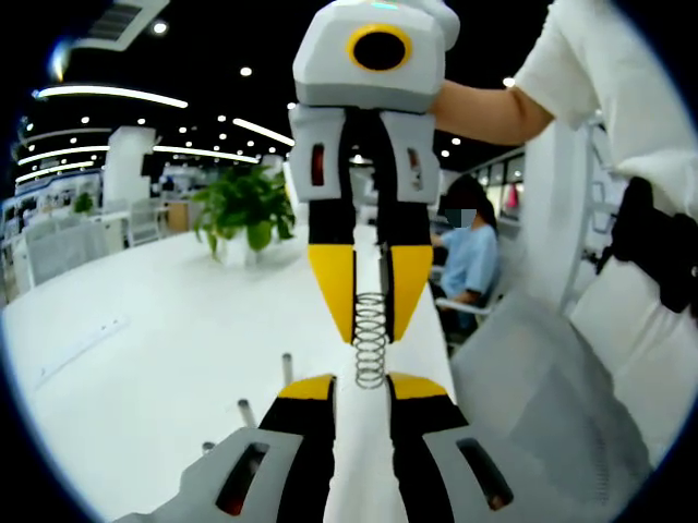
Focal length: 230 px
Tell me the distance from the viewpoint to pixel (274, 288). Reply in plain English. Close to 0.536 metres.
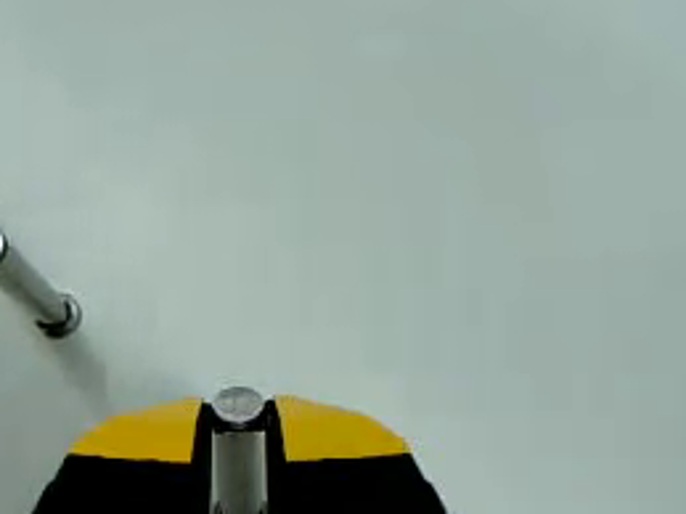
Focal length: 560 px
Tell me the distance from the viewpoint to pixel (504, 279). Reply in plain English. Close to 0.201 metres.
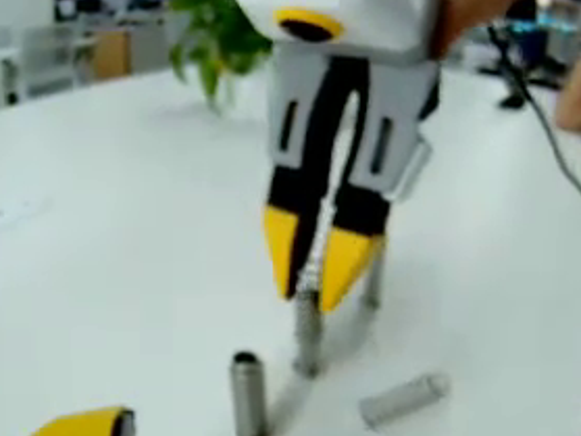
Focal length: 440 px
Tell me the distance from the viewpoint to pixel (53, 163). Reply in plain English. Close to 0.550 metres.
